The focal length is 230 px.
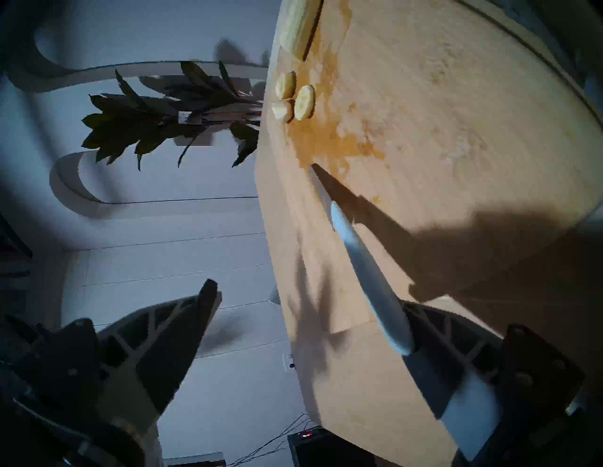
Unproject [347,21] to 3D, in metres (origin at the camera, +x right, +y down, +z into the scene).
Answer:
(0.036, -0.156, 0.143)

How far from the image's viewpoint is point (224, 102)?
4.016 feet

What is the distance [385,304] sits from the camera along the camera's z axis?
0.084 meters

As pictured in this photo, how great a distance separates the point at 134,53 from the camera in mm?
1057

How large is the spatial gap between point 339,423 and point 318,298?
17.5cm

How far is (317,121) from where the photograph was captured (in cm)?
20.8

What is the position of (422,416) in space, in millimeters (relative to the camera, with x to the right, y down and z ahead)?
(85, 126, 134)

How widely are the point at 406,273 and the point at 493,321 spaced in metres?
0.048

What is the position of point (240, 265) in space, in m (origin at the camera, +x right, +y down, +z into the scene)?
(-0.617, 0.344, 2.419)

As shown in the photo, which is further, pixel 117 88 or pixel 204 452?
pixel 204 452

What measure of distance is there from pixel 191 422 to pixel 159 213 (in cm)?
181.7

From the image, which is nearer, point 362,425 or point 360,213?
point 360,213

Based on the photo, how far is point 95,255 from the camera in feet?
6.852

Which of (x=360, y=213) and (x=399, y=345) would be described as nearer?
(x=399, y=345)

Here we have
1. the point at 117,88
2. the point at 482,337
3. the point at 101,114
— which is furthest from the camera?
the point at 117,88

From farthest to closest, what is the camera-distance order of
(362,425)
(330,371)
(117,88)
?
(117,88)
(330,371)
(362,425)

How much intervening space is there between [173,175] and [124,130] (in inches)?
35.97

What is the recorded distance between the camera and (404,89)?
0.110 metres

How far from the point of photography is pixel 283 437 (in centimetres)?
161.6

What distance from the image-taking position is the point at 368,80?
0.135 meters

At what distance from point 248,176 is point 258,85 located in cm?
93.8

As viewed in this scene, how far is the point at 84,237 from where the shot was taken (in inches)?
76.26

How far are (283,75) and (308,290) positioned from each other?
275 millimetres
